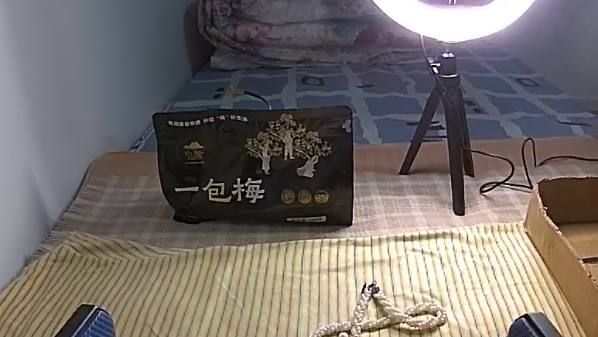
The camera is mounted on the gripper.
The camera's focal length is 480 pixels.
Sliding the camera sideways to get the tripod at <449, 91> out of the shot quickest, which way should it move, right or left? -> left
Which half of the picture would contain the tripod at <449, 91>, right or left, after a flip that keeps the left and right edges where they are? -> right
